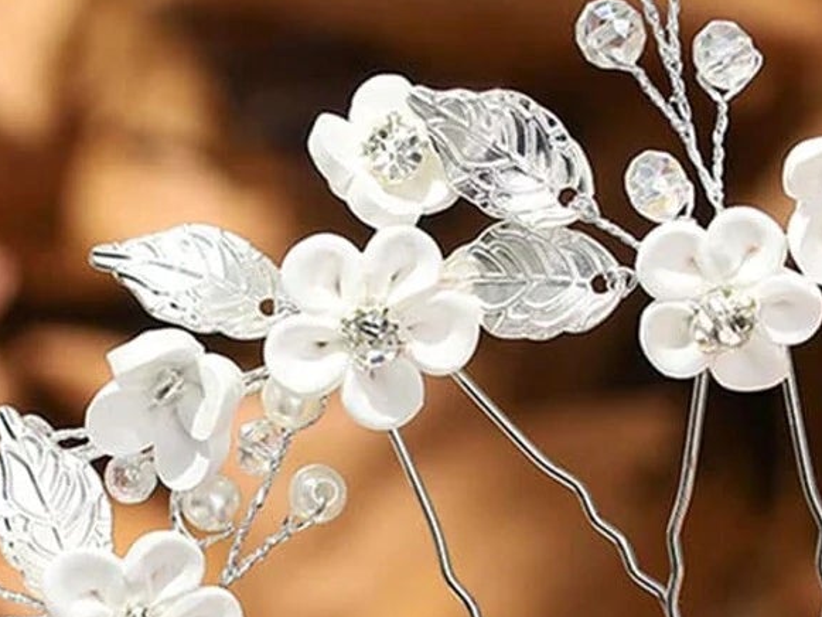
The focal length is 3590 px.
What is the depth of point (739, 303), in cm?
27.8
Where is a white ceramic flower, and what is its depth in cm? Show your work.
Location: (369, 323)
Opposite edges: (276, 321), (481, 323)
Span in pixels = √((481 − 276)² + (323 − 321)²) = 205 px
Real span ≈ 1.6 cm
Distance = focal length × real span / span in pixels = 3590 × 1.6 / 205 = 28.0 cm
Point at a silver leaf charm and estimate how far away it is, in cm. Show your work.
Location: (198, 278)
Opposite edges: (92, 251), (287, 306)
Span in pixels = √((287 − 92)² + (306 − 251)²) = 203 px
Real span ≈ 1.5 cm
Distance = focal length × real span / span in pixels = 3590 × 1.5 / 203 = 26.5 cm
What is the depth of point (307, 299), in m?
0.274
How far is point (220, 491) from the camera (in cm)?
27.6
